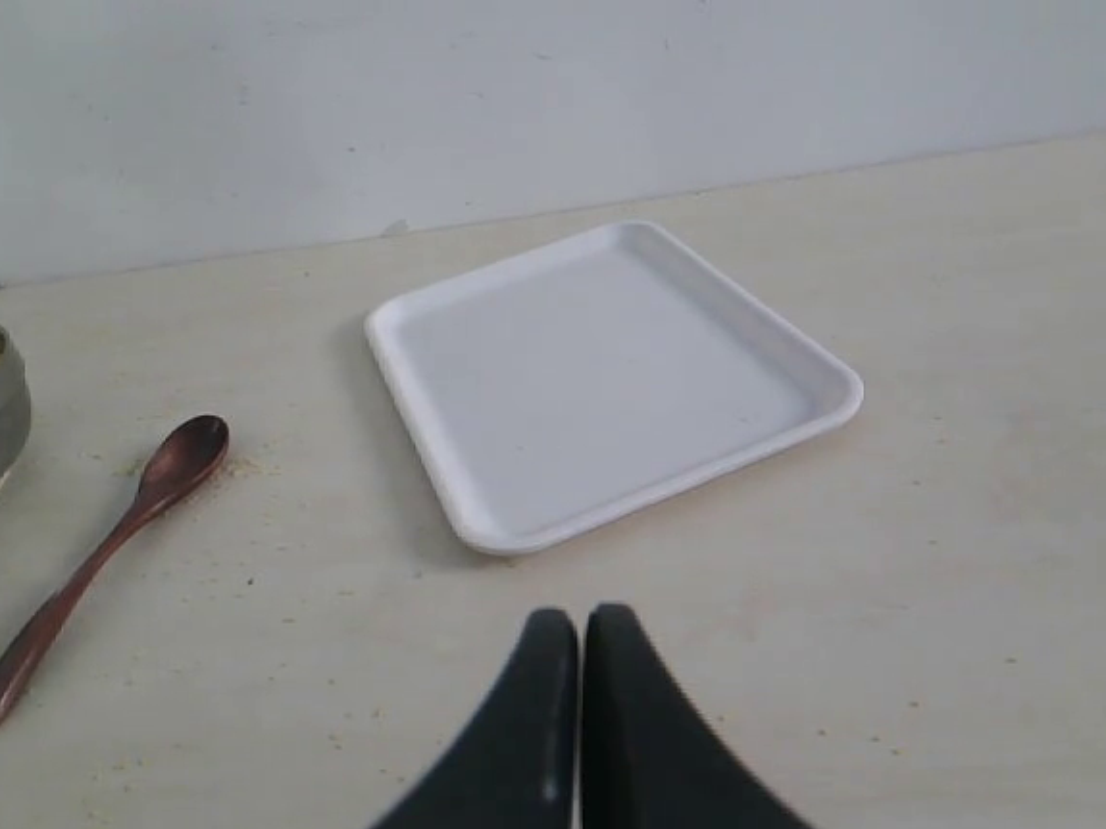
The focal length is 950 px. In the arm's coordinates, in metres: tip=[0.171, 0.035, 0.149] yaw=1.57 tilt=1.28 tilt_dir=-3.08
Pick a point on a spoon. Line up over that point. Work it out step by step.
Spoon: pixel (189, 456)
Where the gripper would land: below the picture
Error right in the picture ~ -0.231 m
Error up in the picture ~ 0.292 m
Picture right, in the arm's axes = (cos(yaw), sin(yaw)) = (cos(1.57), sin(1.57)) = (0.001, 1.000)
Picture up, in the arm's axes = (-sin(yaw), cos(yaw)) = (-1.000, 0.001)
Move = error right * picture right + error up * picture up = -0.231 * (0.001, 1.000) + 0.292 * (-1.000, 0.001) = (-0.292, -0.231) m
Target = tip + move = (0.171, 0.035) + (-0.292, -0.231) = (-0.121, -0.196) m
Distance to move = sqrt((-0.292)**2 + (-0.231)**2) = 0.372 m
Lined up before the move (within 0.02 m)? 0.372 >= 0.02, so no
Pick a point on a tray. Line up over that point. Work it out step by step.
Tray: pixel (585, 376)
Where the gripper would land: below the picture
Error right in the picture ~ -0.032 m
Error up in the picture ~ 0.331 m
Picture right, in the arm's axes = (cos(yaw), sin(yaw)) = (cos(1.57), sin(1.57)) = (0.001, 1.000)
Picture up, in the arm's axes = (-sin(yaw), cos(yaw)) = (-1.000, 0.001)
Move = error right * picture right + error up * picture up = -0.032 * (0.001, 1.000) + 0.331 * (-1.000, 0.001) = (-0.331, -0.032) m
Target = tip + move = (0.171, 0.035) + (-0.331, -0.032) = (-0.160, 0.003) m
Distance to move = sqrt((-0.331)**2 + (-0.032)**2) = 0.333 m
Lined up before the move (within 0.02 m)? 0.333 >= 0.02, so no
